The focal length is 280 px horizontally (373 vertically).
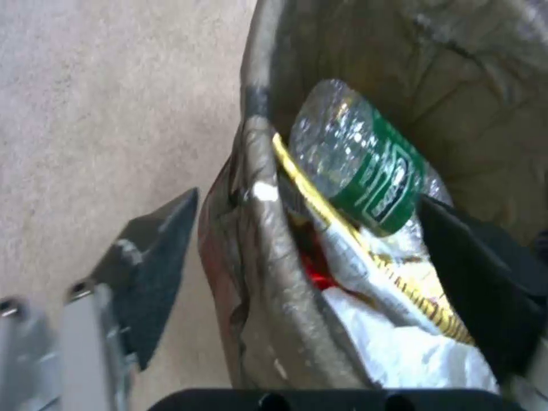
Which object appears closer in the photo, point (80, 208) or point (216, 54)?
point (80, 208)

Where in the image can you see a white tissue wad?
[400, 354]

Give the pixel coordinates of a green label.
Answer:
[365,165]

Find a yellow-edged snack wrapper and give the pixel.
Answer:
(365, 250)

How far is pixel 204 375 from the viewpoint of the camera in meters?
0.32

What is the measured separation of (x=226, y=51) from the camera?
1.376 ft

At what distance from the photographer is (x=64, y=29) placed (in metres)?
0.35

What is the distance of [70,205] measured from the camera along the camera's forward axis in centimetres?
30.8

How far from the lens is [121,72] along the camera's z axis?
0.36 m

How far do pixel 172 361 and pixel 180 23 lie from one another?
34.8 cm

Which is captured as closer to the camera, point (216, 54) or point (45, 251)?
point (45, 251)

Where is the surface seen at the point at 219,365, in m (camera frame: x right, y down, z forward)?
(-0.063, 0.138, 0.326)

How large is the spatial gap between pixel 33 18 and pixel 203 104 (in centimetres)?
21.7

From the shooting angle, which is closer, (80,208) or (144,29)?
(80,208)

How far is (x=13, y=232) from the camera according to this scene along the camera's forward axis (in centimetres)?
28.7

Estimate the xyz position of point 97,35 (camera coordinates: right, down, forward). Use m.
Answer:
(-0.231, -0.171, 0.362)

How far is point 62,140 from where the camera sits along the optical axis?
1.051 feet

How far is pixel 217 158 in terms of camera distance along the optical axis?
14.75 inches

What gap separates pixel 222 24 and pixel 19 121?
277 mm
